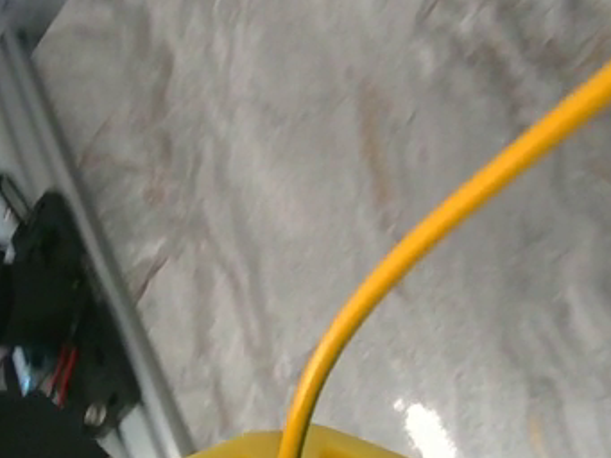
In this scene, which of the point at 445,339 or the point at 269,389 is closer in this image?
the point at 445,339

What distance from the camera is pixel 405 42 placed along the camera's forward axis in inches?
14.76

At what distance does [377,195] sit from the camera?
1.218 feet

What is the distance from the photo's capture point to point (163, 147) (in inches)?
19.09

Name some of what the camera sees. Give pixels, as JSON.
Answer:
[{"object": "yellow cable", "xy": [488, 185]}]

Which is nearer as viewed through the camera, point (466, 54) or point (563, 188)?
point (563, 188)

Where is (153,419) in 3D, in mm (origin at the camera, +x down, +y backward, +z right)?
(120, -443, -96)

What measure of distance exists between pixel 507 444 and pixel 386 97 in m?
0.183

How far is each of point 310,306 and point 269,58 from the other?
0.525 ft

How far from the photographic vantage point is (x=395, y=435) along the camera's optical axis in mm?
344

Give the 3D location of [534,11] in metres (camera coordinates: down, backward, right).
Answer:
(-0.104, -0.333, 0.109)

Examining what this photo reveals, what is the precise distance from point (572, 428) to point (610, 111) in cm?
13.5

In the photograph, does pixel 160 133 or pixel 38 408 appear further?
pixel 160 133

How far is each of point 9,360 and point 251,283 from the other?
0.222 m

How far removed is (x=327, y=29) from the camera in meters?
0.410

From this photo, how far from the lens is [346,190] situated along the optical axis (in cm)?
38.4

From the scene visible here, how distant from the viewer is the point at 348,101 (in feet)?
1.288

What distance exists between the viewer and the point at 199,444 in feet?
1.381
